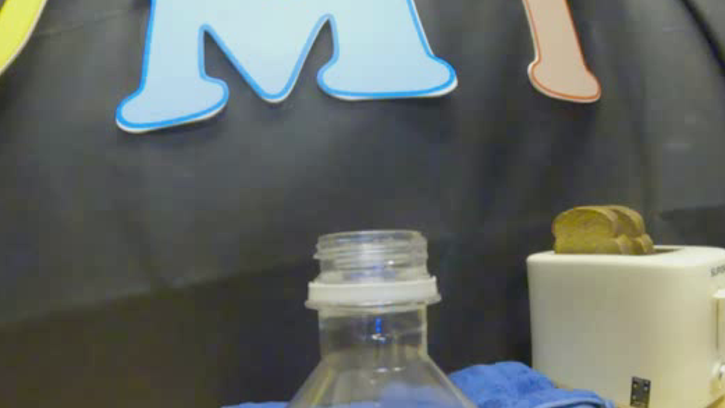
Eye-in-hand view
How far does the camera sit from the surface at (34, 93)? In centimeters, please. 42.5 cm
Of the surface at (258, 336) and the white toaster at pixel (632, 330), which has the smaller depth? the white toaster at pixel (632, 330)
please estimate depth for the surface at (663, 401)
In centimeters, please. 29.0 cm
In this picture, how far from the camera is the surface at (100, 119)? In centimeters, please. 43.2 cm
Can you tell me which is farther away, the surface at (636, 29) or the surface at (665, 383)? the surface at (636, 29)
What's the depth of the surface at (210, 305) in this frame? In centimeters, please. 41.8 cm
